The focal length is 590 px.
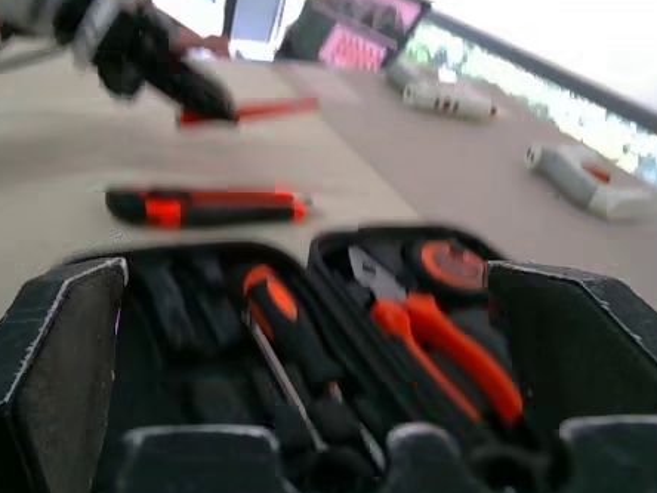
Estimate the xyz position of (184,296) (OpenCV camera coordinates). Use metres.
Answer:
(-0.074, 0.026, 0.299)

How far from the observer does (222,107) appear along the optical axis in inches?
17.20

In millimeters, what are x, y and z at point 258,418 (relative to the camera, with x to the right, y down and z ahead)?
(-29, 72, 245)

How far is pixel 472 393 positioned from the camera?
299 mm

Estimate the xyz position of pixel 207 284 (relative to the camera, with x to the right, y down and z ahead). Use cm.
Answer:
(-6.4, 2.0, 31.0)

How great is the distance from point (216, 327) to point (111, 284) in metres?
0.201

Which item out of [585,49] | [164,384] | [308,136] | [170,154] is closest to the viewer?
[164,384]

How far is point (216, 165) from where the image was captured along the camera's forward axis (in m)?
0.464

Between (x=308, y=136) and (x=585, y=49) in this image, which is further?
(x=585, y=49)

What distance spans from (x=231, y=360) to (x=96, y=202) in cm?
16.6

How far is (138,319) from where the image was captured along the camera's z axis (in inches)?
11.25

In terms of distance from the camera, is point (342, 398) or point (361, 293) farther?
point (361, 293)

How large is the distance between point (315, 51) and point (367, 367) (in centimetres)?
97.4

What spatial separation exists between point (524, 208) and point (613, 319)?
514 mm

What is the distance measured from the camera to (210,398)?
0.247 metres

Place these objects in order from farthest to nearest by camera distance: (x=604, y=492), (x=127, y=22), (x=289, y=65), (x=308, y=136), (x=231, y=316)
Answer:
1. (x=289, y=65)
2. (x=308, y=136)
3. (x=127, y=22)
4. (x=231, y=316)
5. (x=604, y=492)

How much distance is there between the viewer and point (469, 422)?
27.4cm

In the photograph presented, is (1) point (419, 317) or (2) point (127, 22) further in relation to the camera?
(2) point (127, 22)

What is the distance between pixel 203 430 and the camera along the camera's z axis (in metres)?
0.051

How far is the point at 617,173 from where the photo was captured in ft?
2.234

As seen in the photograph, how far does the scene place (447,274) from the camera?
36.6 centimetres

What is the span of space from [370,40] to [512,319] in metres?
1.028

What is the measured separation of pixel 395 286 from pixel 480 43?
2.691ft
